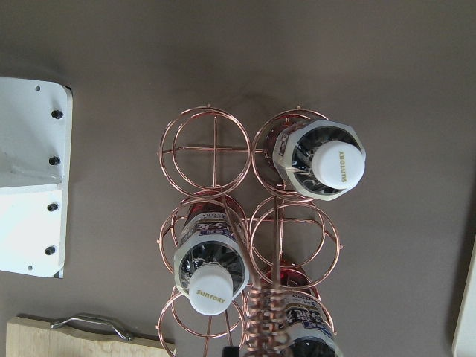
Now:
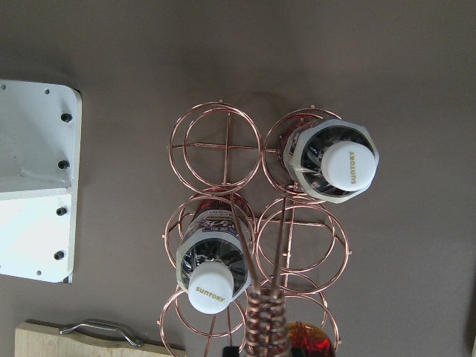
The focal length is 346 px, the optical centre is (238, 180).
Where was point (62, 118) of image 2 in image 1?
[53, 115]
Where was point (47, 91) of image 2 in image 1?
[37, 88]
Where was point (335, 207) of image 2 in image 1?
[325, 204]
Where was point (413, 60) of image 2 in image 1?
[399, 62]
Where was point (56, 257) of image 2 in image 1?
[47, 252]
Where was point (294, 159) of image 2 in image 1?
[285, 160]
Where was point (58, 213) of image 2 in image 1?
[49, 208]
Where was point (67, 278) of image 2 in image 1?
[58, 273]
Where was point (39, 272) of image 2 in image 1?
[30, 267]
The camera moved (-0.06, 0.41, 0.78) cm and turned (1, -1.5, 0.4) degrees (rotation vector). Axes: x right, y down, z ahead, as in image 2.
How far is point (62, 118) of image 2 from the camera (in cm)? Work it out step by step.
In image 1: (53, 115)
Lens distortion: small
Corrected for the turn = (53, 115) rotated by (-1, 1.5, -0.4) degrees = (65, 123)
Disparity in y = 123 − 118 = 5 px, too small to triangulate
Estimated depth ≈ 42.7 cm
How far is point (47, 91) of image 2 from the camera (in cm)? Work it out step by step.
In image 1: (37, 88)
Lens distortion: small
Corrected for the turn = (37, 88) rotated by (-1, 1.5, -0.4) degrees = (49, 97)
Disparity in y = 97 − 91 = 6 px, too small to triangulate
Estimated depth ≈ 43.2 cm
